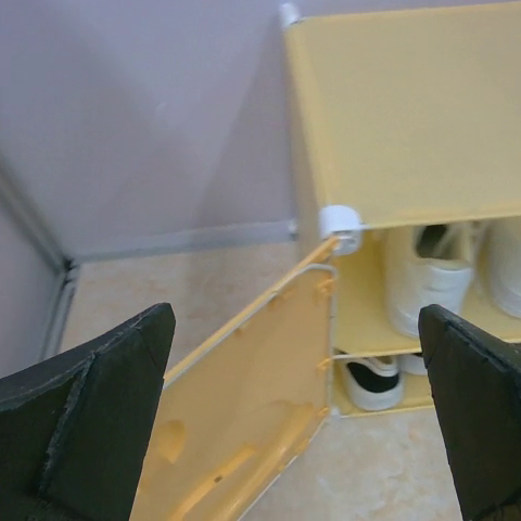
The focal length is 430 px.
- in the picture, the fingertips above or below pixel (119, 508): above
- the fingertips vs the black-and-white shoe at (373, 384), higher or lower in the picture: higher
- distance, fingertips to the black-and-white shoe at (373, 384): 40cm
